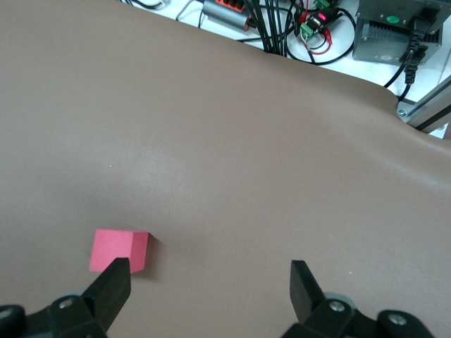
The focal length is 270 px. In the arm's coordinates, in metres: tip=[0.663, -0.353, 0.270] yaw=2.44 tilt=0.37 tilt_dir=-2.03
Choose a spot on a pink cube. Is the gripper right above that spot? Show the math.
Pink cube: at (113, 244)
Spot straight below the gripper: (238, 257)
Offset right in the picture: about -0.176 m
Offset up in the picture: about 0.023 m
Picture right, in the arm's axes = (cos(yaw), sin(yaw)) = (cos(2.44), sin(2.44)) = (-0.764, 0.645)
Picture up, in the arm's axes = (-sin(yaw), cos(yaw)) = (-0.645, -0.764)
Move = offset right * picture right + offset up * picture up = -0.176 * (-0.764, 0.645) + 0.023 * (-0.645, -0.764) = (0.120, -0.131) m
Goal = tip + move = (0.663, -0.353) + (0.120, -0.131) = (0.783, -0.484) m
Distance to move = sqrt(0.120^2 + (-0.131)^2) = 0.178 m
Lined up (within 0.02 m)? 0.178 >= 0.02, so no
